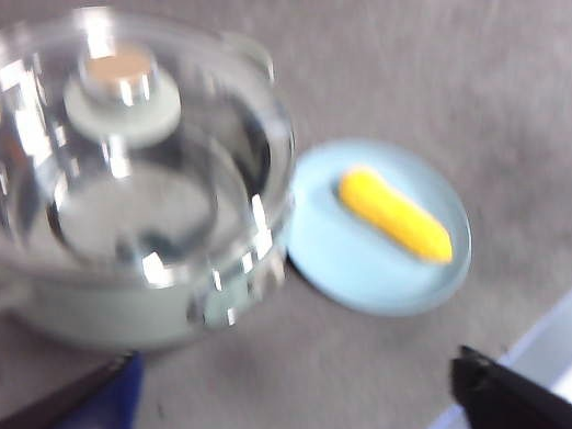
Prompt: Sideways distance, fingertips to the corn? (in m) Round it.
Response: 0.09 to the right

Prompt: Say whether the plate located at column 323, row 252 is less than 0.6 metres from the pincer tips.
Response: Yes.

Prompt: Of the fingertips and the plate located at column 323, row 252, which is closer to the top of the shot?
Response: The plate located at column 323, row 252.

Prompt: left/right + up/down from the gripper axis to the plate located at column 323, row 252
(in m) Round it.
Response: 0.02 to the right and 0.09 down

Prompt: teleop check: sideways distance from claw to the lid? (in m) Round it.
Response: 0.16 to the left

